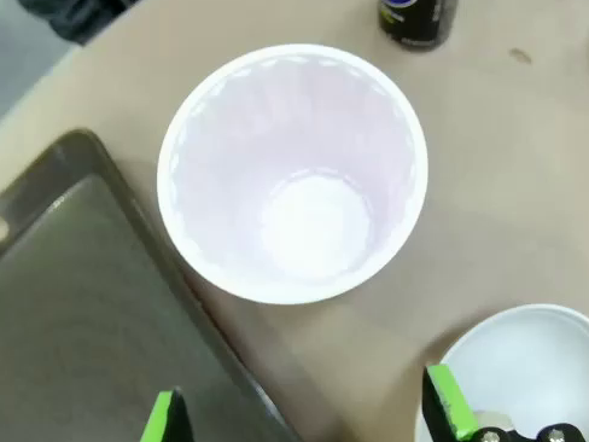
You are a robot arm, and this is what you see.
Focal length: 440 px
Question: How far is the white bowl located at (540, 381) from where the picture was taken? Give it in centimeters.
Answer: ~19.4 centimeters

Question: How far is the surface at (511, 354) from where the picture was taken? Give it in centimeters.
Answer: ~19.9 centimeters

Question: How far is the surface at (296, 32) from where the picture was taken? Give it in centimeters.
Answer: ~28.2 centimeters

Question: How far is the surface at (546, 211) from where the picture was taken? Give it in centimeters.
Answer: ~23.5 centimeters

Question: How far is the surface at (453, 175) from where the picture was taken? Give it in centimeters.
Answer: ~24.7 centimeters

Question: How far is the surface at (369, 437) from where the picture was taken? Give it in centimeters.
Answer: ~21.4 centimeters

